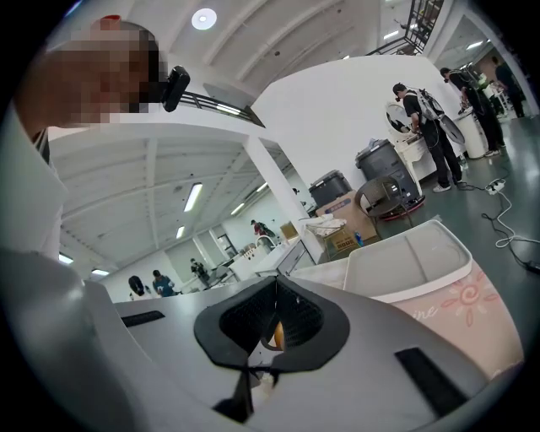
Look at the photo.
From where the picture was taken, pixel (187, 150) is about 1.64 metres away.
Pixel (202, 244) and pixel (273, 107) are 5.28 metres apart.
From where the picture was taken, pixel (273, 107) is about 2.32 metres away.
